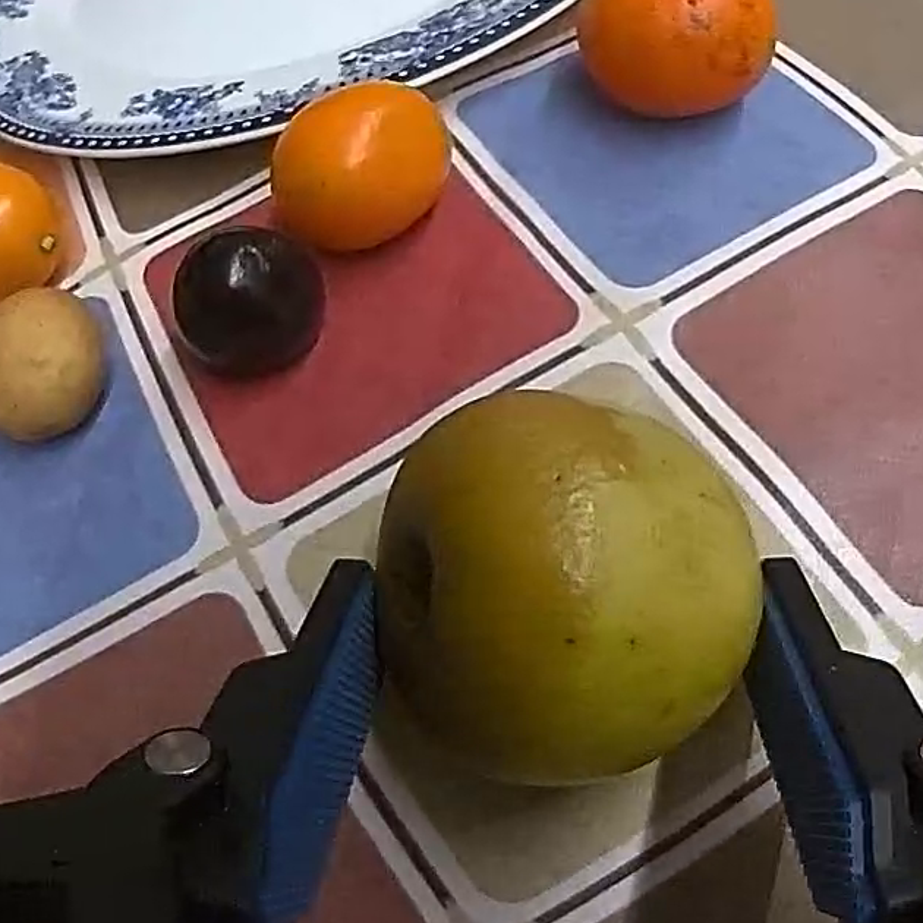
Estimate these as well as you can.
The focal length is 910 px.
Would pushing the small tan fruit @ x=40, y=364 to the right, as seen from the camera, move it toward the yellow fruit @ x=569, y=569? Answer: Yes
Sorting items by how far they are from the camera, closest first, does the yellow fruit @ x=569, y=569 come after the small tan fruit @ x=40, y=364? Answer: No
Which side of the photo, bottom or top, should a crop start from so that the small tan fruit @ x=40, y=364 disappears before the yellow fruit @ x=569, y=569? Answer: Top
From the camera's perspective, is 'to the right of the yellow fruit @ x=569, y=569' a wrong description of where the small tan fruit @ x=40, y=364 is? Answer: Yes
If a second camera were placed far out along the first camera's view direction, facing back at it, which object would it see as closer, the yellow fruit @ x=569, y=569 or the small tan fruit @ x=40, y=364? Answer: The small tan fruit
